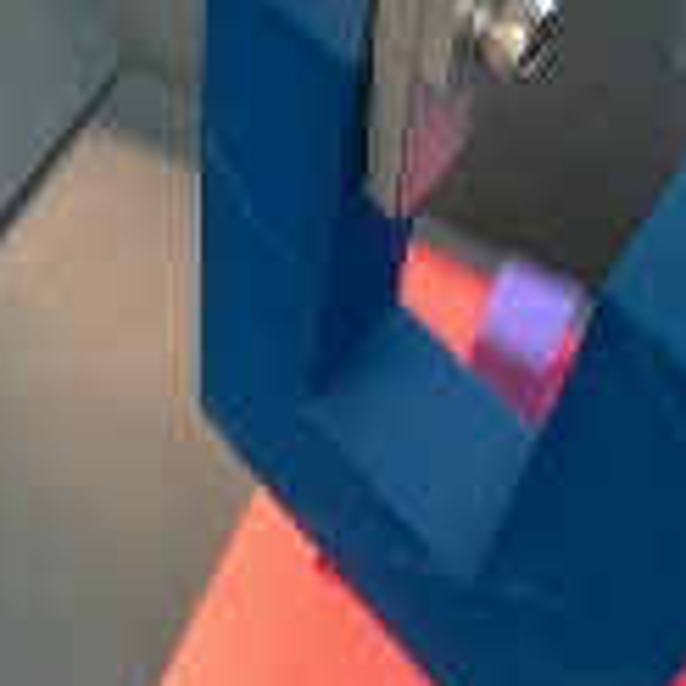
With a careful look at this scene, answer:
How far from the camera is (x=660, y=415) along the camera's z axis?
111mm

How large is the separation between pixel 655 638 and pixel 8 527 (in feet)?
1.139

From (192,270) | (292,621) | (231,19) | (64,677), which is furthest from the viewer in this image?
(192,270)

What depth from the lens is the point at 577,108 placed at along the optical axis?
44.0 centimetres

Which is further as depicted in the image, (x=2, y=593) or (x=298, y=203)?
(x=2, y=593)

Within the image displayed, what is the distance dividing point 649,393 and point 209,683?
25.0 cm

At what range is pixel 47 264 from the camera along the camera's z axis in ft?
1.580

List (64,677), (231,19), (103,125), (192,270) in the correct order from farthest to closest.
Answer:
(103,125) > (192,270) > (64,677) > (231,19)

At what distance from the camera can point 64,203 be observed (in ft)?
1.650

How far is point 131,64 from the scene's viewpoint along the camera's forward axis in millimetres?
554

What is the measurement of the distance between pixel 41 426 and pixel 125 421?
0.140ft

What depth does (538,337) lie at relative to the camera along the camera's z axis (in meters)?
0.335

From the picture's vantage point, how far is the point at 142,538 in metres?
0.411

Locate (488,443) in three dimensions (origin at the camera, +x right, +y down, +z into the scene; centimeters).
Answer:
(2.8, 1.5, 17.4)

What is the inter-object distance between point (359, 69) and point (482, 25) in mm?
19

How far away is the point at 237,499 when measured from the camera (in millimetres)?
421

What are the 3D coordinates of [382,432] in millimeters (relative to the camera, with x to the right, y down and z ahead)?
(7, 13, 173)

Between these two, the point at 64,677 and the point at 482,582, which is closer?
the point at 482,582

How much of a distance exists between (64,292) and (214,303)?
1.048ft

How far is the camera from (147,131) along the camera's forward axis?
533 millimetres

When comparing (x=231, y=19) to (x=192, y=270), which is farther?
(x=192, y=270)

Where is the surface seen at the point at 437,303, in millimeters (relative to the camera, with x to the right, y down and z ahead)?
(44, -14, 411)

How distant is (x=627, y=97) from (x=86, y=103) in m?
0.321
